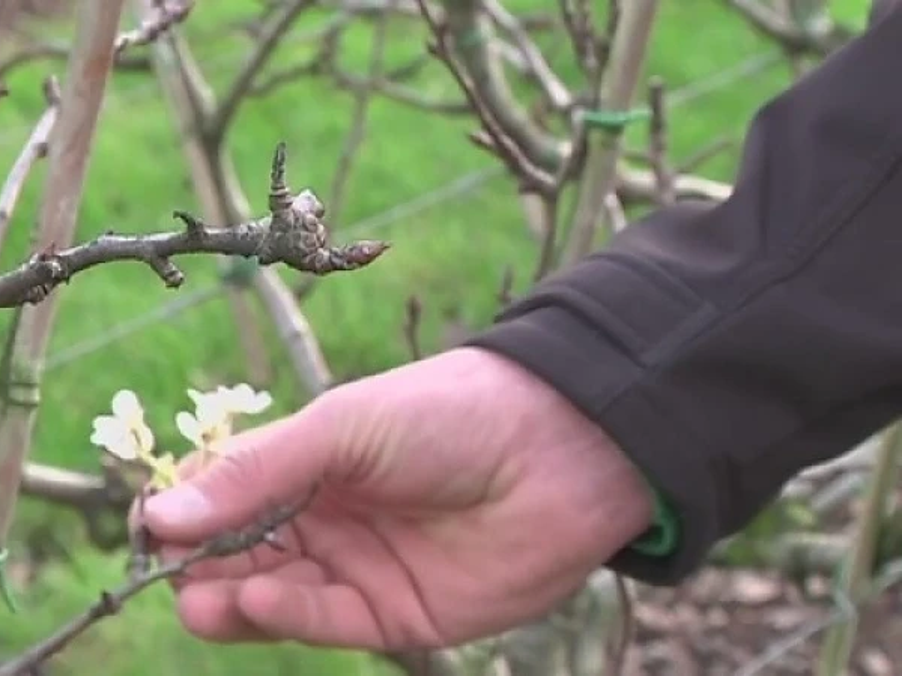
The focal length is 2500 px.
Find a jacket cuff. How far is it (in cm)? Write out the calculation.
Position in the image: (629, 427)
Edge pixels: (532, 301), (707, 553)
Apparent size = sqrt((707 - 532)**2 + (553 - 301)**2) = 307 px
Real size ~ 12.0 cm
Depth = focal length * real size / apparent size = 2500 * 12.0 / 307 = 97.7 cm
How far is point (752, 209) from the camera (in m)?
0.991
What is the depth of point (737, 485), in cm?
98.5
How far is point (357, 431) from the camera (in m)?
0.994
